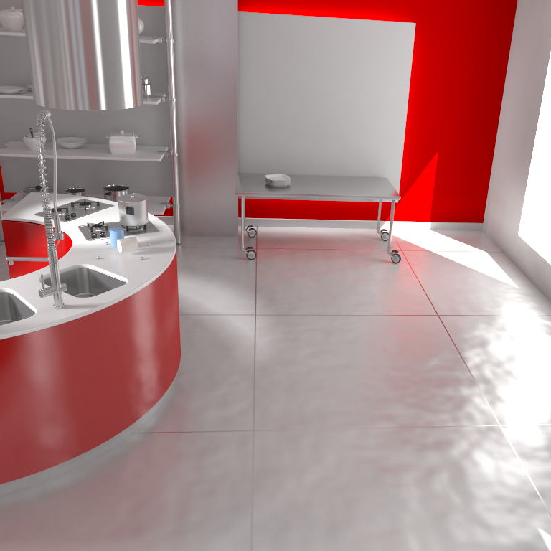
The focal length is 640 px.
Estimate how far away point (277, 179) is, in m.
6.137
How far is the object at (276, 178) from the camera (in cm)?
614.3
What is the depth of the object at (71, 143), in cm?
600.8
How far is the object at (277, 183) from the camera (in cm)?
616.3
